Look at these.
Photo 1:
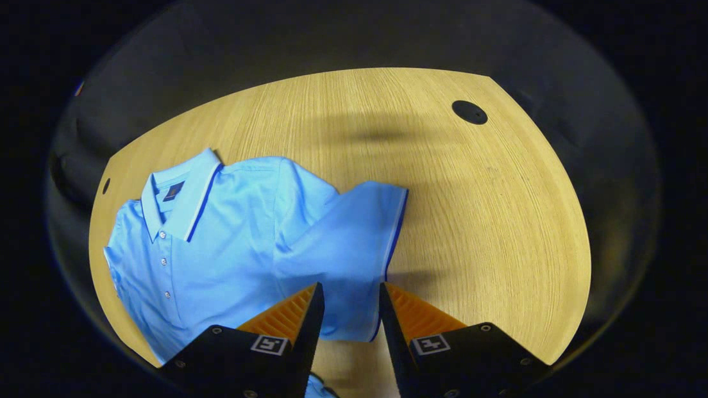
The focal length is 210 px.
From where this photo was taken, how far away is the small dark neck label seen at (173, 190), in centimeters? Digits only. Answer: 18.0
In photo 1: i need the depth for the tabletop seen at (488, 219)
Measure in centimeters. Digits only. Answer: 16.1
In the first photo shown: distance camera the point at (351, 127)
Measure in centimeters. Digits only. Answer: 20.6
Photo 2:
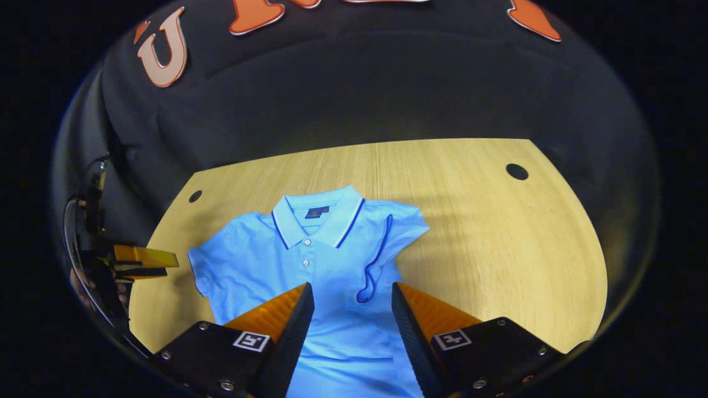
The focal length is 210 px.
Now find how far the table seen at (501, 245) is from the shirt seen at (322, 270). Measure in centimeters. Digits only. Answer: 25.9
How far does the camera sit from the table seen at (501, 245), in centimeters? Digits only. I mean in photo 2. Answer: 23.4
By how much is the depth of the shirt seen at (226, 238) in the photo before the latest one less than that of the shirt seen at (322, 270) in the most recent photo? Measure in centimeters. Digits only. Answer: 9.8
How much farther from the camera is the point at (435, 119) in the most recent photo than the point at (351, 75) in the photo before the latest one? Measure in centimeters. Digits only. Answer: 12.2
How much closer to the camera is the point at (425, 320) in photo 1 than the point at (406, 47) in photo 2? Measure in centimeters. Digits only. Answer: 15.0
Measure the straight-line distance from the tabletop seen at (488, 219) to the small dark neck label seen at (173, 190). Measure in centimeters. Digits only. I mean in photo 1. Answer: 34.9
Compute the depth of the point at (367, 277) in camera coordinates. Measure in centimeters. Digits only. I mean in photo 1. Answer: 14.4
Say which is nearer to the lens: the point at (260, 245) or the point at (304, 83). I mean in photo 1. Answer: point at (260, 245)
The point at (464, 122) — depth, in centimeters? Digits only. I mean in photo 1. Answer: 20.8
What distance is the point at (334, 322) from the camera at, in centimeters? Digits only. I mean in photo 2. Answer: 20.3
